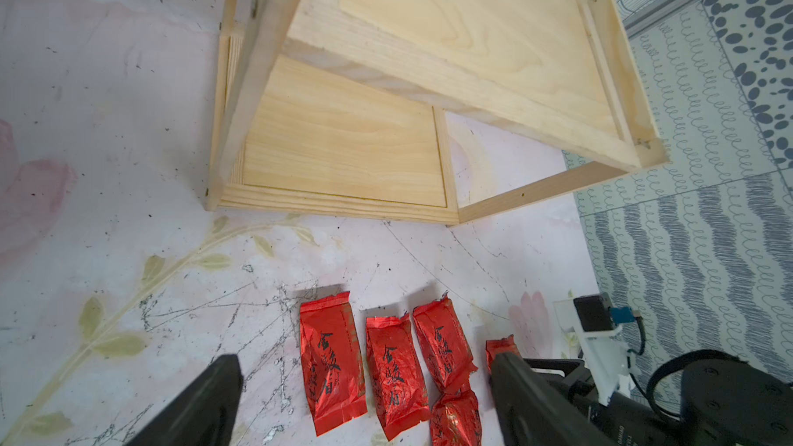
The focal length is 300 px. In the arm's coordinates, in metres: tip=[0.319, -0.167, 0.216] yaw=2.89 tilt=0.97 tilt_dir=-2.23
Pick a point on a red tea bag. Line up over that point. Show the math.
Red tea bag: pixel (332, 364)
Spot straight below the gripper: (250, 346)
Offset right in the picture ≈ 0.067 m
Offset up in the picture ≈ -0.014 m
Picture right, in the arm's axes = (cos(yaw), sin(yaw)) = (cos(2.89), sin(2.89)) = (-0.969, 0.249)
Picture up, in the arm's axes = (-sin(yaw), cos(yaw)) = (-0.249, -0.969)
Move = offset right × picture right + offset up × picture up = 0.067 × (-0.969, 0.249) + (-0.014) × (-0.249, -0.969) = (-0.061, 0.030) m
Target = tip + move = (0.319, -0.167) + (-0.061, 0.030) = (0.258, -0.137) m
Distance to move = √((-0.061)² + 0.030²) = 0.068 m
Lined up already (within 0.02 m)? 0.068 ≥ 0.02, so no
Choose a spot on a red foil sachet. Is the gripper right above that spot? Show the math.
Red foil sachet: pixel (446, 349)
Spot straight below the gripper: (250, 346)
Offset right in the picture ≈ 0.207 m
Offset up in the picture ≈ -0.007 m
Picture right, in the arm's axes = (cos(yaw), sin(yaw)) = (cos(2.89), sin(2.89)) = (-0.969, 0.249)
Picture up, in the arm's axes = (-sin(yaw), cos(yaw)) = (-0.249, -0.969)
Move = offset right × picture right + offset up × picture up = 0.207 × (-0.969, 0.249) + (-0.007) × (-0.249, -0.969) = (-0.199, 0.058) m
Target = tip + move = (0.319, -0.167) + (-0.199, 0.058) = (0.120, -0.109) m
Distance to move = √((-0.199)² + 0.058²) = 0.207 m
Lined up (within 0.02 m)? 0.207 ≥ 0.02, so no
